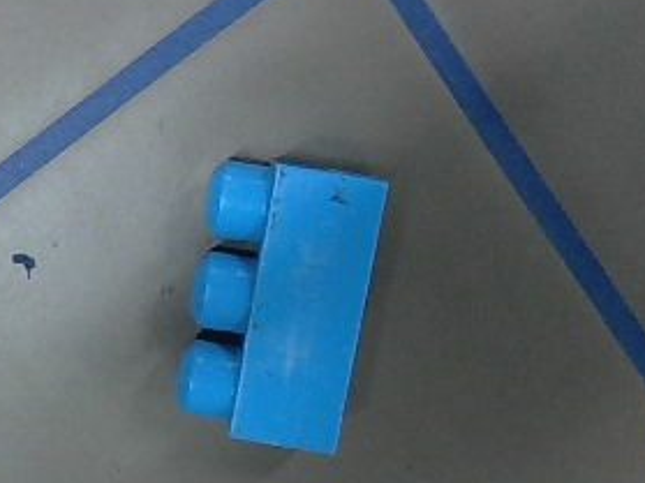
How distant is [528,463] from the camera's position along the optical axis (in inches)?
16.18

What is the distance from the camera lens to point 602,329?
0.408 meters

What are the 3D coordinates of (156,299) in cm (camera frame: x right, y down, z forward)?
(-6.0, 2.1, 38.7)

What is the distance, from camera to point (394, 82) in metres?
0.388

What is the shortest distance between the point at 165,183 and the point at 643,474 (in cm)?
20.8

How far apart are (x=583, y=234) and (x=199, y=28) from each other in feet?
0.509

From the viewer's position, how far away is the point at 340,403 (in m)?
0.367

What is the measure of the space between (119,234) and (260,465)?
102mm

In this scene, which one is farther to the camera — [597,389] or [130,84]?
[597,389]

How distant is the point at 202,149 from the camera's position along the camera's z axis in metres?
0.383

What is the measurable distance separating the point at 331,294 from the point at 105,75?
0.365 feet

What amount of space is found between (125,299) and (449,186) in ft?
0.403

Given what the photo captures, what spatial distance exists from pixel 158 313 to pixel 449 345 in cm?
10.7

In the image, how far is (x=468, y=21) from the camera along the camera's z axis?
0.389 meters

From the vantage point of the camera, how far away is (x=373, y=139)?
0.390m

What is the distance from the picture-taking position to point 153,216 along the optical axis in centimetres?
38.3

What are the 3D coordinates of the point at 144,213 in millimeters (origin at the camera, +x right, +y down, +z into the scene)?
(-64, -10, 383)

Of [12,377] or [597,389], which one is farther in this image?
[597,389]

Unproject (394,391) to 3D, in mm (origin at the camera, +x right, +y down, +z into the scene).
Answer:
(26, 56, 402)

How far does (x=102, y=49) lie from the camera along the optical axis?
1.230ft
